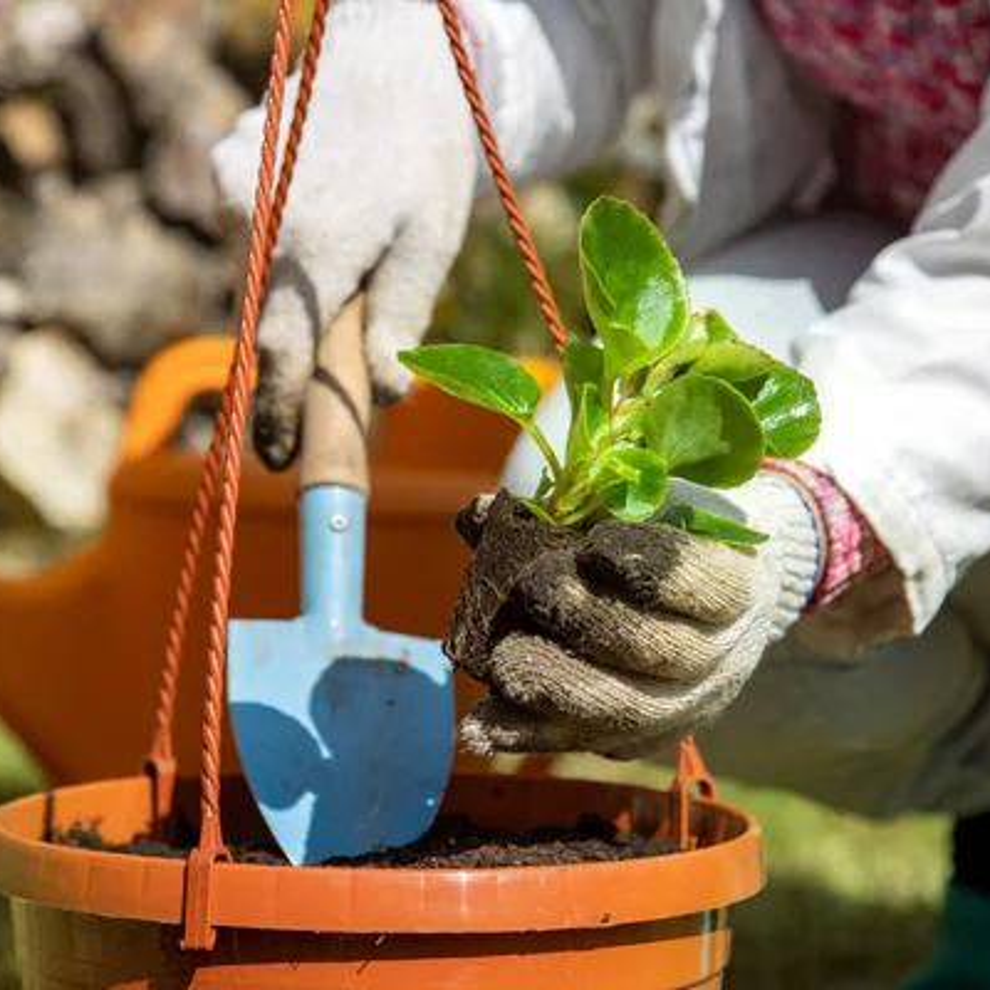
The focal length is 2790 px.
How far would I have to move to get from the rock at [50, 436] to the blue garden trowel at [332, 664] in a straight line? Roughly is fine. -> It comes to 128 centimetres.
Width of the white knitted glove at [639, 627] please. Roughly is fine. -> Probably around 9 centimetres.
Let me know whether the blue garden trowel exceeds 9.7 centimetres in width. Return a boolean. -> false
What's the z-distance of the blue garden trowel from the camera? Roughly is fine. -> The depth is 95 centimetres.
